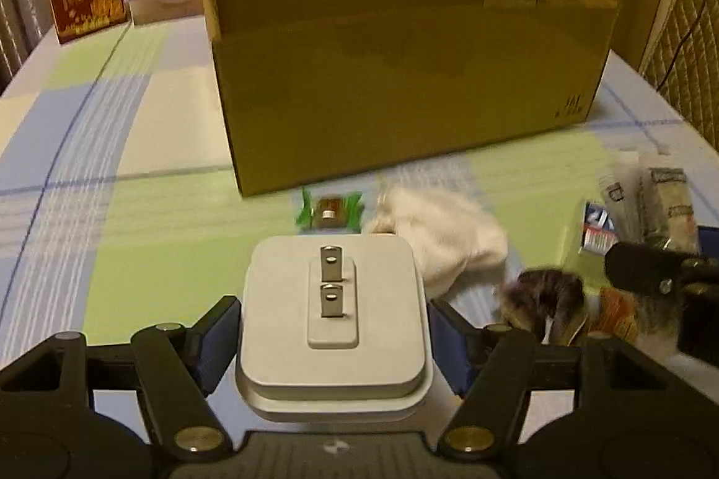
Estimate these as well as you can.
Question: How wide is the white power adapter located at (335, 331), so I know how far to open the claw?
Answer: 5.5 centimeters

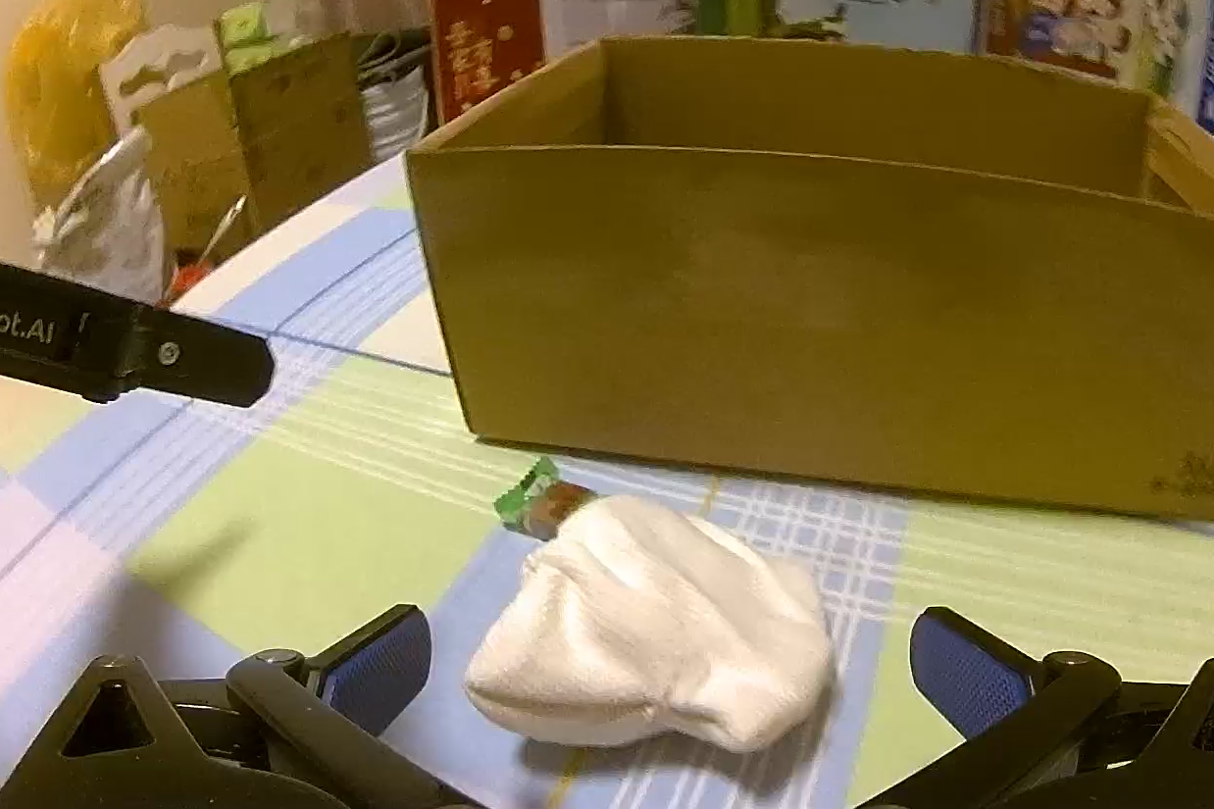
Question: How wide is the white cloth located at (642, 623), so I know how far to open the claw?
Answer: 8.3 centimeters

